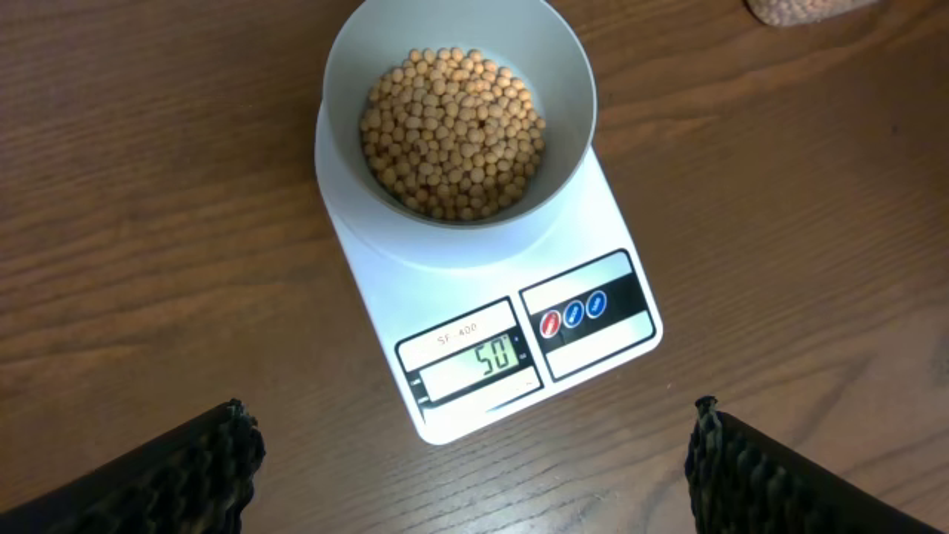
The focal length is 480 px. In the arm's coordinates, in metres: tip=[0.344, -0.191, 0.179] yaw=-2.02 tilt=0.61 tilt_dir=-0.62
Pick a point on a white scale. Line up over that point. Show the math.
White scale: pixel (512, 303)
Where the gripper would land: (439, 375)
Error right in the picture: about 0.039 m
Error up in the picture: about 0.039 m
Picture right, in the arm's axes = (cos(yaw), sin(yaw)) = (cos(-2.02), sin(-2.02)) = (-0.434, -0.901)
Picture up, in the arm's axes = (-sin(yaw), cos(yaw)) = (0.901, -0.434)
Move = error right * picture right + error up * picture up = 0.039 * (-0.434, -0.901) + 0.039 * (0.901, -0.434) = (0.018, -0.052) m
New position = tip + move = (0.344, -0.191) + (0.018, -0.052) = (0.362, -0.243) m
Length of the move = sqrt(0.018^2 + (-0.052)^2) = 0.055 m
Lined up before moving (within 0.02 m)? 0.055 >= 0.02, so no
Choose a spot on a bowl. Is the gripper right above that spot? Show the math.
Bowl: pixel (515, 28)
Where the gripper would land: (439, 375)
Error right in the picture: about 0.031 m
Error up in the picture: about 0.168 m
Picture right, in the arm's axes = (cos(yaw), sin(yaw)) = (cos(-2.02), sin(-2.02)) = (-0.434, -0.901)
Picture up, in the arm's axes = (-sin(yaw), cos(yaw)) = (0.901, -0.434)
Move = error right * picture right + error up * picture up = 0.031 * (-0.434, -0.901) + 0.168 * (0.901, -0.434) = (0.138, -0.101) m
New position = tip + move = (0.344, -0.191) + (0.138, -0.101) = (0.482, -0.292) m
Length of the move = sqrt(0.138^2 + (-0.101)^2) = 0.171 m
Lined up (within 0.02 m)? 0.171 >= 0.02, so no
